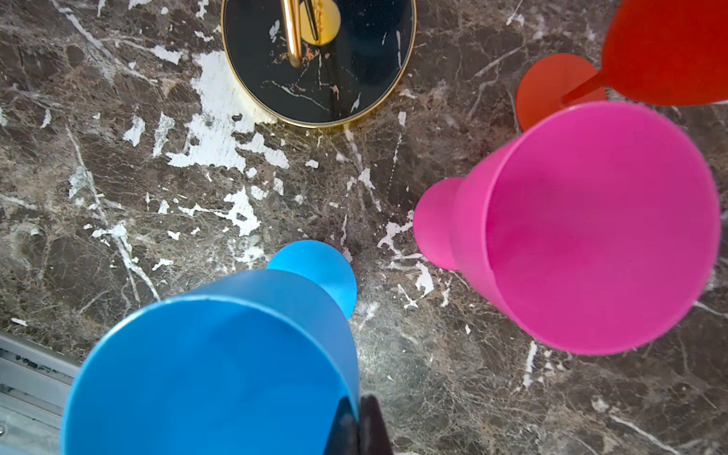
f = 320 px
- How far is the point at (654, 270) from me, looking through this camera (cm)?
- That's 12.6 cm.
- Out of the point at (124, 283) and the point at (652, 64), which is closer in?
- Going with the point at (652, 64).
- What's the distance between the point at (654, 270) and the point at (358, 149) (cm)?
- Around 20.6 cm, point to point.
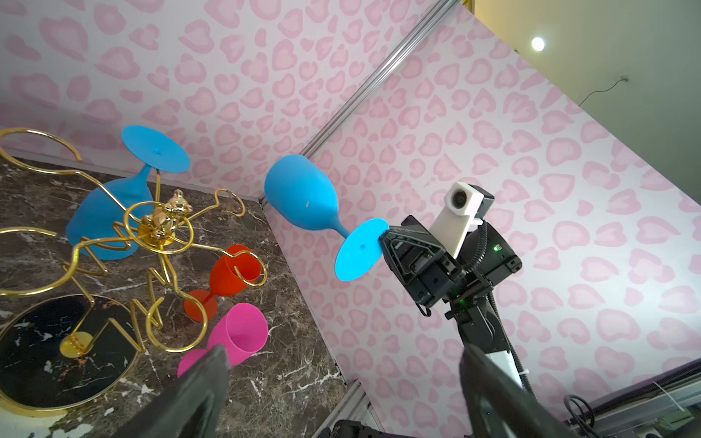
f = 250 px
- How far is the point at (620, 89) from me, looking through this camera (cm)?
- That's 184.7 cm.
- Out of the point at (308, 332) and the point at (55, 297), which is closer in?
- Going with the point at (55, 297).
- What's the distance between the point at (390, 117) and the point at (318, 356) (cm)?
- Around 75.8 cm, point to point.
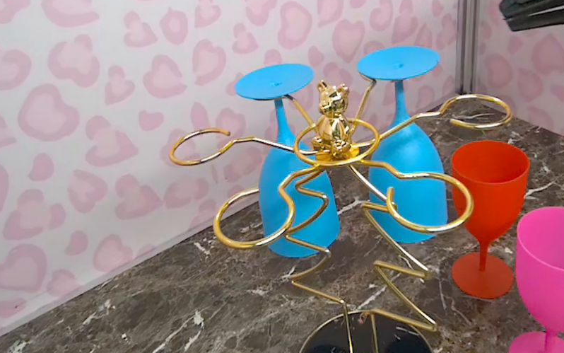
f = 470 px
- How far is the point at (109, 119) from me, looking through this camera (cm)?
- That's 68.6 cm.
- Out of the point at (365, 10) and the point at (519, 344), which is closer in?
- Going with the point at (519, 344).
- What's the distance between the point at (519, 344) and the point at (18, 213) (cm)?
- Around 65.3 cm, point to point.
